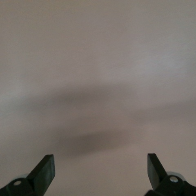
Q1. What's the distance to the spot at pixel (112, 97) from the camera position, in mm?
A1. 284 millimeters

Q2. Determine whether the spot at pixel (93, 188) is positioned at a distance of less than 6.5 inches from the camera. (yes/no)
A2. no

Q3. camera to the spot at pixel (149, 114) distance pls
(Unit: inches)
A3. 11.0 inches

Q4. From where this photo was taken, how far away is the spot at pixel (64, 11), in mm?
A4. 277 millimeters

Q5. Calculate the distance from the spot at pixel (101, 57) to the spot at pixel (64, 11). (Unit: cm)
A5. 10.1 centimeters

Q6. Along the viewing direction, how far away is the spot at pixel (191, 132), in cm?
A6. 27.5 centimeters

